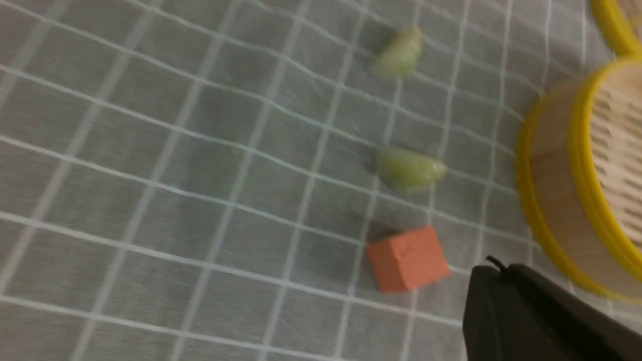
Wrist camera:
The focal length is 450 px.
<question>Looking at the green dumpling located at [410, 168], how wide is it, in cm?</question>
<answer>3.3 centimeters</answer>
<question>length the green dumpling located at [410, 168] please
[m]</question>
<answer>0.052 meters</answer>
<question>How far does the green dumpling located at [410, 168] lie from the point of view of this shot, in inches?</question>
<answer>13.1 inches</answer>
